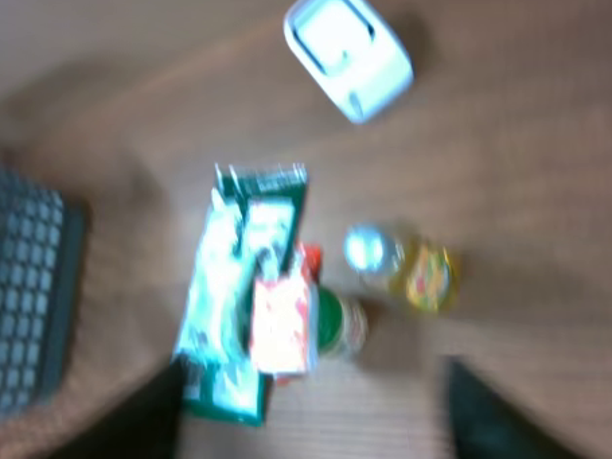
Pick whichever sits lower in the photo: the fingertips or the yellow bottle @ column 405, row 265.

The fingertips.

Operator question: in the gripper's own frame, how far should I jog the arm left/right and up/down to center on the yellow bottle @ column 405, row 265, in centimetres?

Right 6.2 centimetres, then down 8.8 centimetres.

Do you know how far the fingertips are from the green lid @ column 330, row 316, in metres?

About 0.284 metres.

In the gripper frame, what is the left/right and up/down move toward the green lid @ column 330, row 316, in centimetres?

Right 1.1 centimetres, then down 16.3 centimetres.

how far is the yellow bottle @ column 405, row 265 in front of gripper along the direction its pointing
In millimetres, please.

About 193 millimetres.

